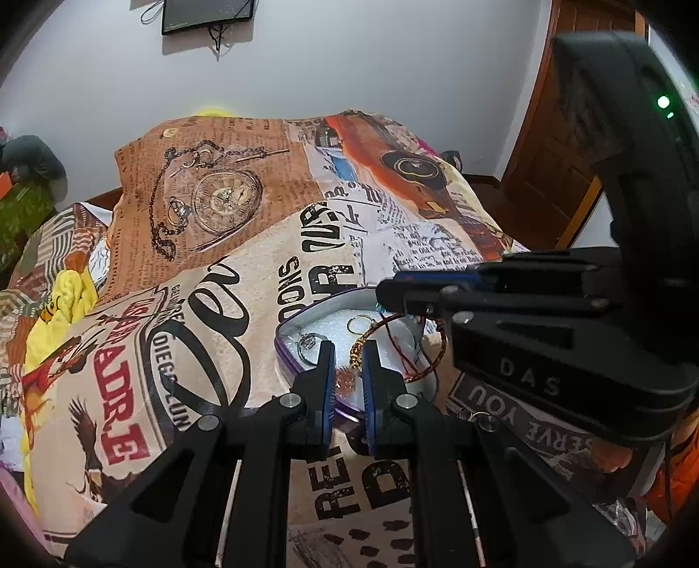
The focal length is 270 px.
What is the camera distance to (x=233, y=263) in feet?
0.83

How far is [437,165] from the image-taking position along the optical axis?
1.946ft

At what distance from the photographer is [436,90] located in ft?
4.05

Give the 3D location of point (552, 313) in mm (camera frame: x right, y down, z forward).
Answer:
(64, 10, 67)

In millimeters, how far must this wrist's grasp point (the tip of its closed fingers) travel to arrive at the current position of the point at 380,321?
54

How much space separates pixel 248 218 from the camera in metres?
0.40

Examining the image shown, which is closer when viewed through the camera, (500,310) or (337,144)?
(500,310)

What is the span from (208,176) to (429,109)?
146.2 centimetres

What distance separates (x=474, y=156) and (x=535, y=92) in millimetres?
779

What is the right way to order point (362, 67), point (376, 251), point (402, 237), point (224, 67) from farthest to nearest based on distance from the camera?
point (362, 67) > point (224, 67) > point (402, 237) > point (376, 251)

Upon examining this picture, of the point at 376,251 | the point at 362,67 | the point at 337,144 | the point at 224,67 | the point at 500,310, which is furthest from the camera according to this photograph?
the point at 362,67

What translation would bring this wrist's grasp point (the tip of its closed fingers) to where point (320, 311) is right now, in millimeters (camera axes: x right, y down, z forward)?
(-19, -14, 48)

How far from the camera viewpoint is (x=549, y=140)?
4.254 feet

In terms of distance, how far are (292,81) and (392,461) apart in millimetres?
1389

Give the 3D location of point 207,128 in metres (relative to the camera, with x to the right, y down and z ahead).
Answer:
(-0.308, -0.331, 0.453)

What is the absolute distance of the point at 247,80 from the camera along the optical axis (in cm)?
90.3

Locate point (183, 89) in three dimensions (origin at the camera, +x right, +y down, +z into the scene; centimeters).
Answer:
(-74.8, -86.1, 79.3)

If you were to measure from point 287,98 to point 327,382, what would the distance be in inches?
53.51

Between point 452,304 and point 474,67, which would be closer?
point 452,304

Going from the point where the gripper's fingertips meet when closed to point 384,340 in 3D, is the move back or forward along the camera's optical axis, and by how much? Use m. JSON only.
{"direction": "forward", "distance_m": 0.039}

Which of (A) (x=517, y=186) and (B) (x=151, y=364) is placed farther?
(A) (x=517, y=186)

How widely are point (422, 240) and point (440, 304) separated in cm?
19.1

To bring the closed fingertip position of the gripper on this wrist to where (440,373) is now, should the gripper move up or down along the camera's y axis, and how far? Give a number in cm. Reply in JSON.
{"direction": "down", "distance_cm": 3.3}

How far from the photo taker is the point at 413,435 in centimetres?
6.7

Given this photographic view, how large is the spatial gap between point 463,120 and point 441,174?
4.315 feet

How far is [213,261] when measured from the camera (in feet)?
1.16

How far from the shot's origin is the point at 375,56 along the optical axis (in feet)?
3.27
